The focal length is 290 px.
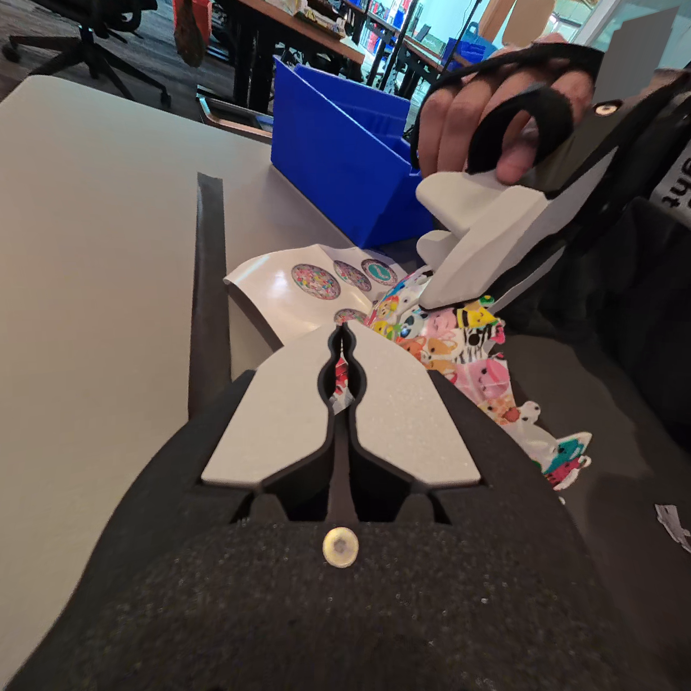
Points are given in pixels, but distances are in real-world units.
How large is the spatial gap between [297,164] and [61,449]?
0.354 m

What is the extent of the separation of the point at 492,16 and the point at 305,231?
3725 millimetres

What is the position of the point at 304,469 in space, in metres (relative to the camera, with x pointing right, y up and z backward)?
(-0.009, -0.029, -0.067)

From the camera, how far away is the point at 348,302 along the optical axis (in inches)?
10.33

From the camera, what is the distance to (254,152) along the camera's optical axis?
1.277 ft

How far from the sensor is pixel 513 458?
6.8 centimetres

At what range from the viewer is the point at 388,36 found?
3.231 m

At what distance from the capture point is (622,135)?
4.16 inches

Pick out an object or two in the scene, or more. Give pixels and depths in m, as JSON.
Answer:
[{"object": "shiny white sheet", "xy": [284, 295], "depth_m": 0.233}, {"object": "half-built puzzle ball", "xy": [454, 349], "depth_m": 0.110}, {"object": "blue bin", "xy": [336, 157], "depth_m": 0.308}, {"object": "gray table", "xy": [93, 243], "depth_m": 0.207}]

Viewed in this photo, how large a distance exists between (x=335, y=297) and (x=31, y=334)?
19.5 centimetres

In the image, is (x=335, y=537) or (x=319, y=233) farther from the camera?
(x=319, y=233)

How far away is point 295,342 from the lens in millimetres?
109

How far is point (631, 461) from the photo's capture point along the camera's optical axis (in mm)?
290

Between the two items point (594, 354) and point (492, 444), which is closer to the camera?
point (492, 444)

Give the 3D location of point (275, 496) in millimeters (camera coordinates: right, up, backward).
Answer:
(-14, -31, -60)

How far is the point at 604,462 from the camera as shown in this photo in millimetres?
275

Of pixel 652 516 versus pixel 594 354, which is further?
pixel 594 354

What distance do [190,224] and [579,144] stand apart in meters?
0.272
